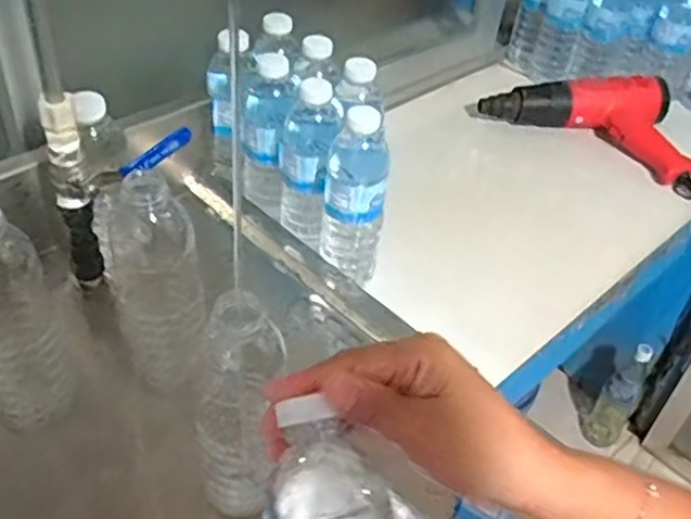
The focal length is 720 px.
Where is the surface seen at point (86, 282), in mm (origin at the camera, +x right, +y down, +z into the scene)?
(-243, 22, 677)

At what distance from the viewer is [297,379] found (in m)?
0.327

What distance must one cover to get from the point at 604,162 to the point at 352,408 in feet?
2.604

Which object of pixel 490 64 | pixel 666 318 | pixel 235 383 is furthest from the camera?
pixel 666 318

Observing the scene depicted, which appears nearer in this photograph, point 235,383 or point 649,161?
point 235,383

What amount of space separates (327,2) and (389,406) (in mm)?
1111

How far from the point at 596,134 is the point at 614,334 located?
2.429 ft

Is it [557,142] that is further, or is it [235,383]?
[557,142]

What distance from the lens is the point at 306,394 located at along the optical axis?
32.3cm

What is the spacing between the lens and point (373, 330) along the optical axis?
68.4 centimetres

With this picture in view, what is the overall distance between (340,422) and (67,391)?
1.185ft

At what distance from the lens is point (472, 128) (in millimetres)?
1045

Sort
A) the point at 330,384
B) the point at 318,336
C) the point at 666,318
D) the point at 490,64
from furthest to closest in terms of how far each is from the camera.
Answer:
the point at 666,318
the point at 490,64
the point at 318,336
the point at 330,384

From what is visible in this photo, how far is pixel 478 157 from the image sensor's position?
1053 millimetres

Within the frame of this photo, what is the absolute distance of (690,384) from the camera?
1.533 m

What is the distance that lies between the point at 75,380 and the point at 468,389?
0.393 meters

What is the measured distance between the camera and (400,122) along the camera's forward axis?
1.054 meters

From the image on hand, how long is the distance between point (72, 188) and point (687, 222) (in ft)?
2.467

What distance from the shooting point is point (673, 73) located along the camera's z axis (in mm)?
1057

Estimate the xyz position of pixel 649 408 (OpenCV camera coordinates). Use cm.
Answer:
(68.2, 33.5, 159.7)

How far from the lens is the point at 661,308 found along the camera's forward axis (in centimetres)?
143.2

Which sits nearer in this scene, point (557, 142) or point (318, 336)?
point (318, 336)

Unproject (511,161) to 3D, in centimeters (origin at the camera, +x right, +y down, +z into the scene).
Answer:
(24.3, -14.3, 104.3)
